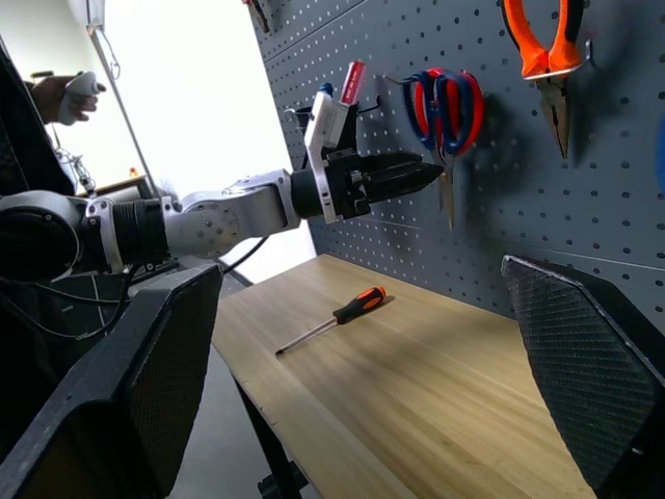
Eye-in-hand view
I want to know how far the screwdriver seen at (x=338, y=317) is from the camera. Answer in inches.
23 inches
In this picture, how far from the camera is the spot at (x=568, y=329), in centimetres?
8 centimetres
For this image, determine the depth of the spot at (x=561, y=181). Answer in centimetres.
36 centimetres
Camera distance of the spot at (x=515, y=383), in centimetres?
38 centimetres
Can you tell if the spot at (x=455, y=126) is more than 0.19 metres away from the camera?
yep
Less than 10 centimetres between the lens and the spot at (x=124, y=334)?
yep
